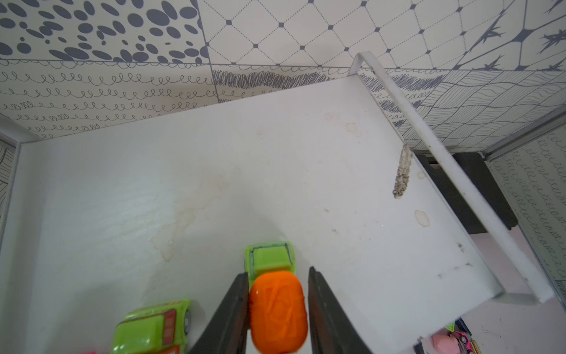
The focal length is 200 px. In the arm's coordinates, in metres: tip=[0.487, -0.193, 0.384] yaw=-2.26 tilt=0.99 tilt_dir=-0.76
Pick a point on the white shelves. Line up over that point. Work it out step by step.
White shelves: pixel (276, 171)
Where the gripper would land: (279, 284)
Error right in the image ≈ 0.000 m
Error up in the image ≈ 0.072 m
Image right, in the arm's axes = (cos(yaw), sin(yaw)) = (cos(-2.26), sin(-2.26)) = (-0.636, -0.772)
Image up, in the arm's axes = (-sin(yaw), cos(yaw)) = (0.772, -0.636)
Move = error right * image right + error up * image up = 0.000 * (-0.636, -0.772) + 0.072 * (0.772, -0.636) = (0.056, -0.046) m
New position = tip + move = (0.487, -0.193) + (0.056, -0.046) = (0.543, -0.239) m
Length of the move = sqrt(0.056^2 + (-0.046)^2) = 0.072 m
Lined up before the move (within 0.02 m)? 0.072 >= 0.02, so no
